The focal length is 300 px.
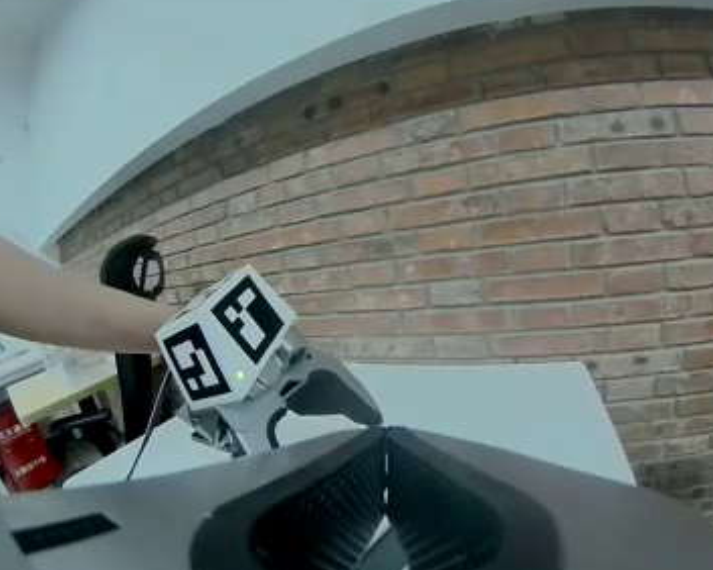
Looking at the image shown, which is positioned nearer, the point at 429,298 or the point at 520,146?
the point at 520,146

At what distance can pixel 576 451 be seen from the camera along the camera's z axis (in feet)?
0.978

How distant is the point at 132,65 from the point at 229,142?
1.632ft

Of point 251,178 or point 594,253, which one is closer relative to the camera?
point 594,253

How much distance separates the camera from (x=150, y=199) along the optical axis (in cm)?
102.0

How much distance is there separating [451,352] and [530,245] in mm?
277

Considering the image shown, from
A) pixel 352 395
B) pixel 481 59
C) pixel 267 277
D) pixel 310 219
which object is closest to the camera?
pixel 352 395

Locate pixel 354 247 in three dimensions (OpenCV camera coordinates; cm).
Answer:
(-0.5, -8.4, 68.4)

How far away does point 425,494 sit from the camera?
7.6cm

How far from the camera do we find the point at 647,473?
1.520 ft

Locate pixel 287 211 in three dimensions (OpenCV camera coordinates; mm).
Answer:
(-172, -183, 747)

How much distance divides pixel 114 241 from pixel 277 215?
1018mm

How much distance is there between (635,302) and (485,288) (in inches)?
11.76

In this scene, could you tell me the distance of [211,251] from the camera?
0.905 meters

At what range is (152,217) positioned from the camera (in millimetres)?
1029

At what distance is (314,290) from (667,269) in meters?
0.767

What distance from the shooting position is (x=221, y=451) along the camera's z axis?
0.451 meters

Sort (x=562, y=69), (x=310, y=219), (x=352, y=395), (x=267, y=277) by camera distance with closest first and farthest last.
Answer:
(x=352, y=395), (x=562, y=69), (x=310, y=219), (x=267, y=277)

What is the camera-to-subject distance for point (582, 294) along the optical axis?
1.607 ft

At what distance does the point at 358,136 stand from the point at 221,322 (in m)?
0.564

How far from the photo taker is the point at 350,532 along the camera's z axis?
0.080 m

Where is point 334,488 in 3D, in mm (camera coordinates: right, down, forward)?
(-7, 55, 74)

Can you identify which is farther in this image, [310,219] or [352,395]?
[310,219]
